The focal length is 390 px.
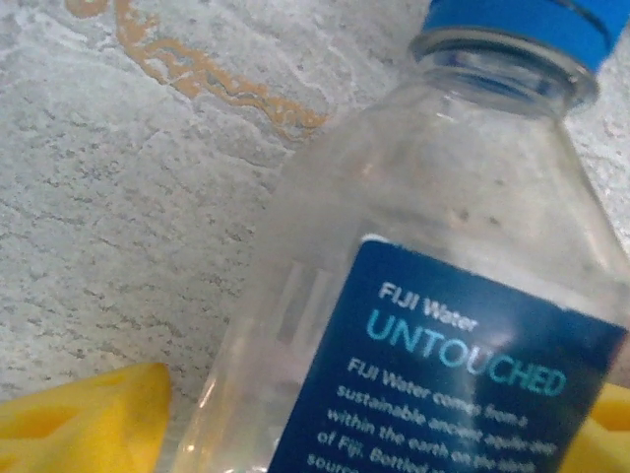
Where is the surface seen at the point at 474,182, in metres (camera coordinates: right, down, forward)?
(0.034, -0.012, 0.085)

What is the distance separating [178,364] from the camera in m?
0.096

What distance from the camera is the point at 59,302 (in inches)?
3.55

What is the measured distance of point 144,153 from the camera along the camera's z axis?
0.287ft

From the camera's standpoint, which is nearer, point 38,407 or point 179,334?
point 38,407

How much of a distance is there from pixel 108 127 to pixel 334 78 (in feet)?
0.171

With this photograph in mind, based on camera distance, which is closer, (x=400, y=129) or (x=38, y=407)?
(x=38, y=407)

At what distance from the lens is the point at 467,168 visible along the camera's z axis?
0.086m

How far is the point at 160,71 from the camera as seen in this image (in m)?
0.085

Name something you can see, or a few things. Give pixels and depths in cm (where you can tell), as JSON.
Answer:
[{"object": "clear Fiji bottle", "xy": [423, 296]}, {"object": "blue cap", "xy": [522, 20], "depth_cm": 6.7}]

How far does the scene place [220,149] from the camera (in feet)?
0.293

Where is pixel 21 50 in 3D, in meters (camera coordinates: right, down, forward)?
(-0.063, -0.039, 0.081)

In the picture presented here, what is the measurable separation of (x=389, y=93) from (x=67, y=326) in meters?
0.095

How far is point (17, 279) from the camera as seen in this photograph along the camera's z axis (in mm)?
88

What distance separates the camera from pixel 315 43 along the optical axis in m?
0.088

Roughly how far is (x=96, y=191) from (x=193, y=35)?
4.1cm
